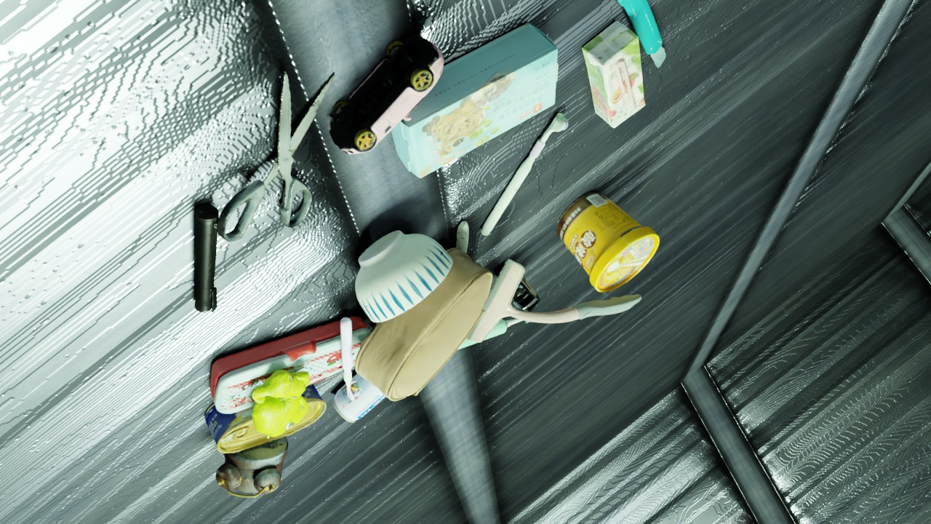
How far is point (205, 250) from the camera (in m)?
0.615
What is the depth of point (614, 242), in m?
0.942
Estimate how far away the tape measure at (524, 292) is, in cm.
100.2
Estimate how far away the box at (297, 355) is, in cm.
82.4
